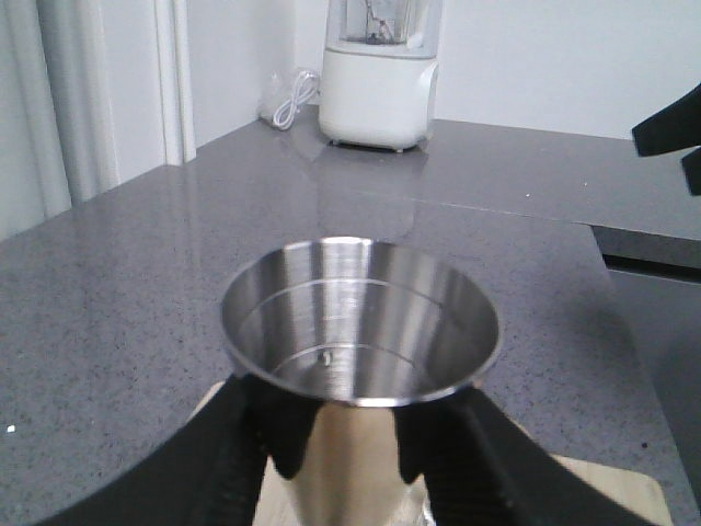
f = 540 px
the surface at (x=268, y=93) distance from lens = 111.8 cm.
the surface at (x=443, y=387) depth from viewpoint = 10.3 cm.
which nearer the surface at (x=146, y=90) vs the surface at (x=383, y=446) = The surface at (x=383, y=446).
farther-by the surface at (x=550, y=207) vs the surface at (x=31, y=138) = 18.5 cm.
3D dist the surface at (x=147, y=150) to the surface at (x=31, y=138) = 19.9 cm.
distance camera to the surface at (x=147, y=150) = 78.6 cm.
